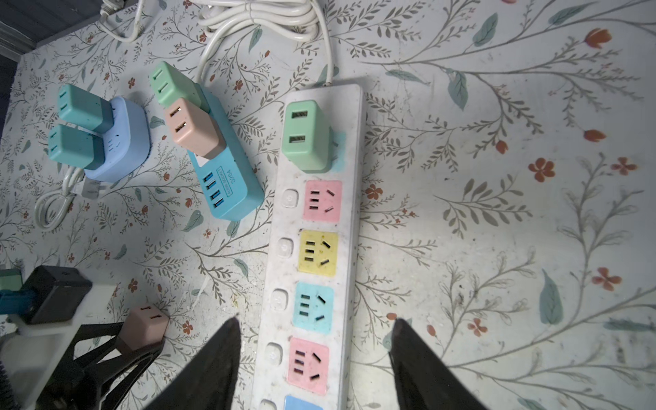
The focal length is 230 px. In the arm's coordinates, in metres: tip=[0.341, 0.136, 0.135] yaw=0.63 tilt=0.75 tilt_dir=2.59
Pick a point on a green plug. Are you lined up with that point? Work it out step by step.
Green plug: at (306, 131)
Where the gripper would land if it went straight down: (357, 289)
Offset right in the picture: about -0.021 m
Offset up in the picture: about 0.109 m
Picture right, in the arm's axes = (cos(yaw), sin(yaw)) = (cos(0.63), sin(0.63)) = (0.808, 0.589)
Picture up, in the arm's axes = (-sin(yaw), cos(yaw)) = (-0.589, 0.808)
Move = offset right * picture right + offset up * picture up = -0.021 * (0.808, 0.589) + 0.109 * (-0.589, 0.808) = (-0.081, 0.076) m
Target = tip + move = (0.341, 0.136) + (-0.081, 0.076) = (0.260, 0.212) m
Distance to move = sqrt((-0.081)^2 + 0.076^2) = 0.111 m
Lined up (within 0.02 m)? 0.111 >= 0.02, so no
